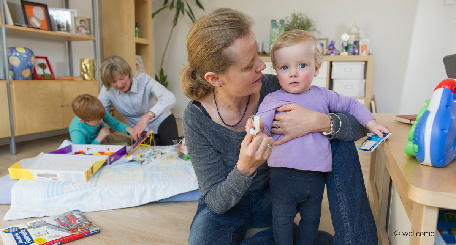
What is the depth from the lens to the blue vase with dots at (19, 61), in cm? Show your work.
Edges: (20, 46), (20, 80)
Physical span across the view: about 30.0 cm
Span in the image = 80 - 46 = 34 px
Focal length: about 300 px
Distance from the camera = focal length * physical span / span in the image = 300 * 30.0 / 34 = 264.7 cm
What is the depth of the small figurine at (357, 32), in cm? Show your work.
Edges: (355, 21), (359, 39)
Physical span across the view: about 22.8 cm
Span in the image = sqrt((359 - 355)^2 + (39 - 21)^2) = 18 px
Distance from the camera = focal length * physical span / span in the image = 300 * 22.8 / 18 = 380.0 cm
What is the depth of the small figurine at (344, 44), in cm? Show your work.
Edges: (345, 33), (344, 55)
Physical span across the view: about 26.6 cm
Span in the image = sqrt((345 - 344)^2 + (55 - 33)^2) = 22 px
Distance from the camera = focal length * physical span / span in the image = 300 * 26.6 / 22 = 362.7 cm
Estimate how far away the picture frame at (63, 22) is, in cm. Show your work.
Edges: (48, 13), (76, 13)
Physical span across the view: about 28.4 cm
Span in the image = 76 - 48 = 28 px
Distance from the camera = focal length * physical span / span in the image = 300 * 28.4 / 28 = 304.3 cm
